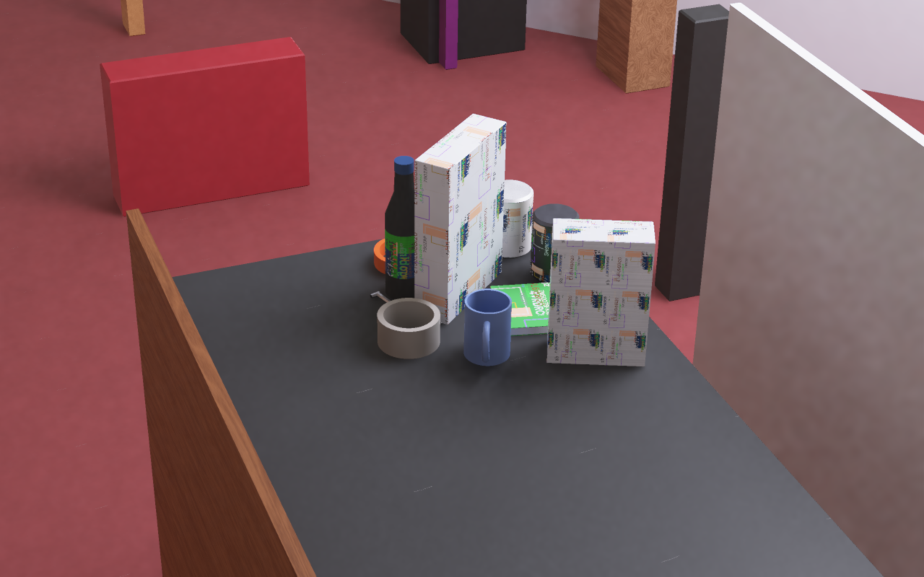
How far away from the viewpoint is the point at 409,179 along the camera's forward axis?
2.58m

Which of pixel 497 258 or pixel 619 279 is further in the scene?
pixel 497 258

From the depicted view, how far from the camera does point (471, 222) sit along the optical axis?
8.514ft

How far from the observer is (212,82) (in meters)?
4.36

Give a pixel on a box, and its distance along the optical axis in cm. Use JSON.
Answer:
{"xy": [600, 291], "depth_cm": 246.3}

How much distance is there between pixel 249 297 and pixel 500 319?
0.43 metres

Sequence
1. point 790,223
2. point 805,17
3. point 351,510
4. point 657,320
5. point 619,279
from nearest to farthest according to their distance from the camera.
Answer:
1. point 351,510
2. point 619,279
3. point 790,223
4. point 657,320
5. point 805,17

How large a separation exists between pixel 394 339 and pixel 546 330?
23.9cm

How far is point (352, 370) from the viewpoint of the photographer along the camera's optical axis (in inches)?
98.74

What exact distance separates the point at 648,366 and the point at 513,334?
212 mm

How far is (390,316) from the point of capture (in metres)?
2.58

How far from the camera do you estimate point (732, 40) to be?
9.489 feet

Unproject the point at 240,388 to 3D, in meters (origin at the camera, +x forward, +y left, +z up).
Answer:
(2.465, 0.318, -0.144)

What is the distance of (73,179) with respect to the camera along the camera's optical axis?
4.63 meters

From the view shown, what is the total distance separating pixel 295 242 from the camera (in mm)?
4358

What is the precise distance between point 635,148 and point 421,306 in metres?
2.36

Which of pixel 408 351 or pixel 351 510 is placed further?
pixel 408 351

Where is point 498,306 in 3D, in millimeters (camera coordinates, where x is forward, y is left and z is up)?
(2542, -54, -27)
